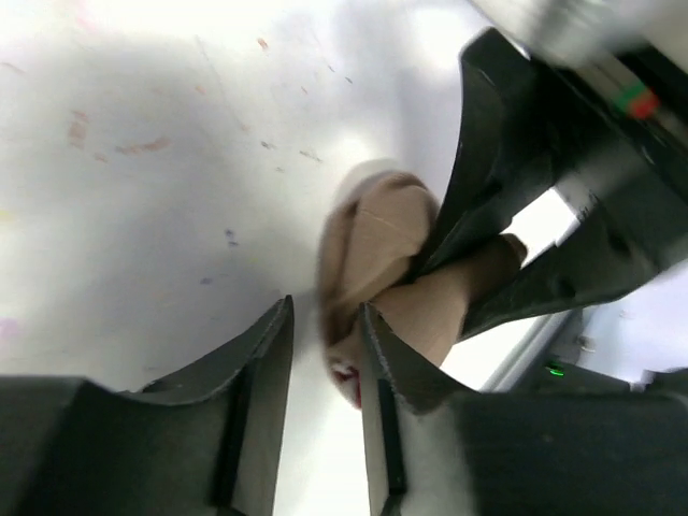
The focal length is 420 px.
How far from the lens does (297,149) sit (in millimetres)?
152

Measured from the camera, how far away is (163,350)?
129 mm

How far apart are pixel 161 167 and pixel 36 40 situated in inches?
1.53

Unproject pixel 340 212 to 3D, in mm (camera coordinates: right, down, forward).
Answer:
(-1, -20, 172)

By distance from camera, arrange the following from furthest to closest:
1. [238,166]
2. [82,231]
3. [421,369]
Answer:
[238,166], [82,231], [421,369]

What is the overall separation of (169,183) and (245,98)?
37 mm

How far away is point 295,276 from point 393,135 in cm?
7.8

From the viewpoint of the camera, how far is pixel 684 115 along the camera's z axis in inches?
3.38

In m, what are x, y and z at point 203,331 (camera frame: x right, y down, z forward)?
(-0.045, 0.023, 0.138)

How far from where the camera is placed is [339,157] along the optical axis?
0.546ft

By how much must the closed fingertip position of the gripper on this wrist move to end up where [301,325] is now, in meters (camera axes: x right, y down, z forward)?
(-0.010, 0.008, 0.018)

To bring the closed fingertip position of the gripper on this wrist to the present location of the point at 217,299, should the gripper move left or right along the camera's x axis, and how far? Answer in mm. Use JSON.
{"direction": "left", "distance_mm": 35}

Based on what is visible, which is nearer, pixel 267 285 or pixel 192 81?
pixel 192 81

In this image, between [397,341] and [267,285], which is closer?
[397,341]

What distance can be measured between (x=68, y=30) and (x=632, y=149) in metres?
0.132

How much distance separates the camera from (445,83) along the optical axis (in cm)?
20.7

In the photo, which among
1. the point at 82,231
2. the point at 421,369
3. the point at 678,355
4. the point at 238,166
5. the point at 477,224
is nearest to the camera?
the point at 421,369

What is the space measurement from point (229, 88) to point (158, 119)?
0.99 inches

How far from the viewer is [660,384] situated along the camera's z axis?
0.973 feet

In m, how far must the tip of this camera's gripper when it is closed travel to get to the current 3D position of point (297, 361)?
0.032

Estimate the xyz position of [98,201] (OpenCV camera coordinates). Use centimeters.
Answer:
(-6.4, -1.6, 11.0)

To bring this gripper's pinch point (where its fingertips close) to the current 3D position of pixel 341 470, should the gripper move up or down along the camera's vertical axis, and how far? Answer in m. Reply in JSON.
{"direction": "down", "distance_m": 0.082}

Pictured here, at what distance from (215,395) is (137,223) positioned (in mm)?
72

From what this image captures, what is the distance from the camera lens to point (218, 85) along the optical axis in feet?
0.419

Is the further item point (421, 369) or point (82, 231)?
point (82, 231)

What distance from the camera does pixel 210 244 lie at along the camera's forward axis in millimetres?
134

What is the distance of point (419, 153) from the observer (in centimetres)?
20.2
